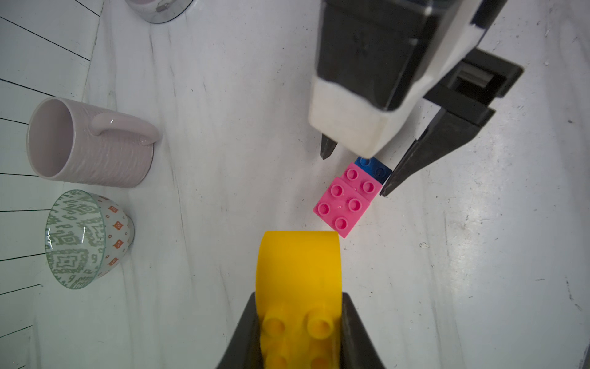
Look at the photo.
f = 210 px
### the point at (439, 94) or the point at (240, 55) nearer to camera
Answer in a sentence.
The point at (439, 94) is nearer the lens.

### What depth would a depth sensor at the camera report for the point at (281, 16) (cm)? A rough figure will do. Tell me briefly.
Roughly 25 cm from the viewpoint.

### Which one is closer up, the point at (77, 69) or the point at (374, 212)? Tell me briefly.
Closer: the point at (374, 212)

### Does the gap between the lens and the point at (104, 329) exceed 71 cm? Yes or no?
No

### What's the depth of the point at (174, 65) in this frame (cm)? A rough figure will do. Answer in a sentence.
It's about 29 cm away.

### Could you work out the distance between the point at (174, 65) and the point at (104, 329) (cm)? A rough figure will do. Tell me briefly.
About 38 cm.

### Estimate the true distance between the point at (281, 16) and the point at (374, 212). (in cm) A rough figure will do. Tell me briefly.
Best guess: 24 cm.

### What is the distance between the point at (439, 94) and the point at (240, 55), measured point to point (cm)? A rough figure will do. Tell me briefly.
Around 24 cm.

